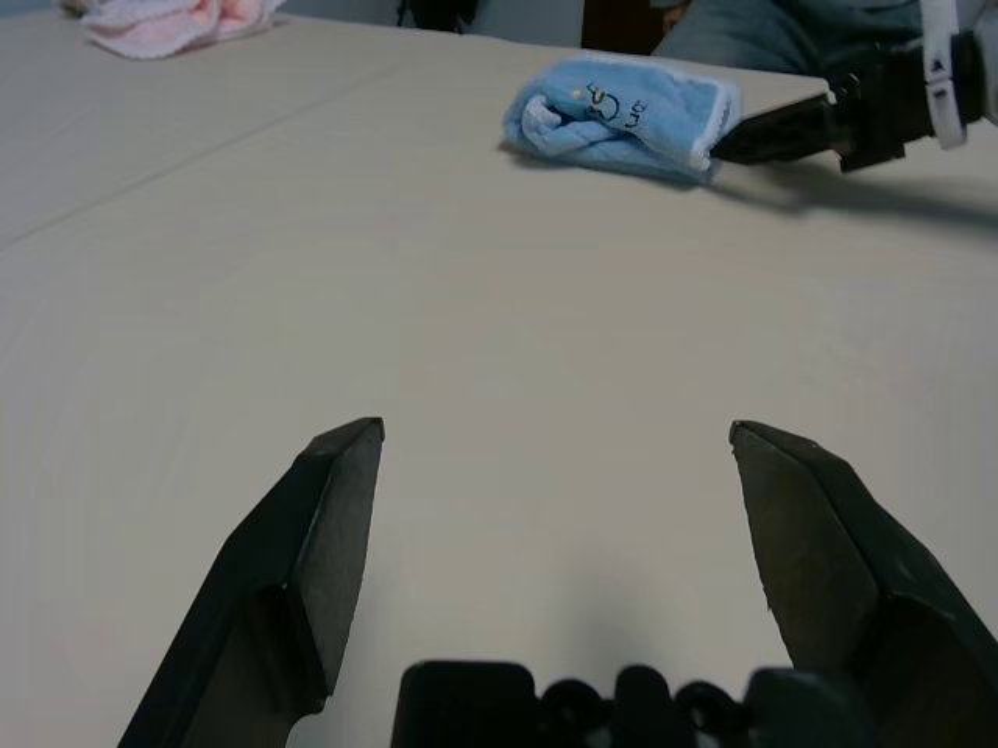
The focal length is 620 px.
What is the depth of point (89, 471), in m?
0.229
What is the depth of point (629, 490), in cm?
22.6
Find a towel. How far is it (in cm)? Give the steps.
Pixel: (624, 114)
Endpoints: (516, 96), (725, 132)
Size in pixels = √((725 - 516)² + (132 - 96)²) = 212 px
Physical size ≈ 14.6 cm
Depth = focal length · physical size / size in pixels = 620 · 14.6 / 212 = 42.7 cm
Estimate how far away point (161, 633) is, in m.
0.182
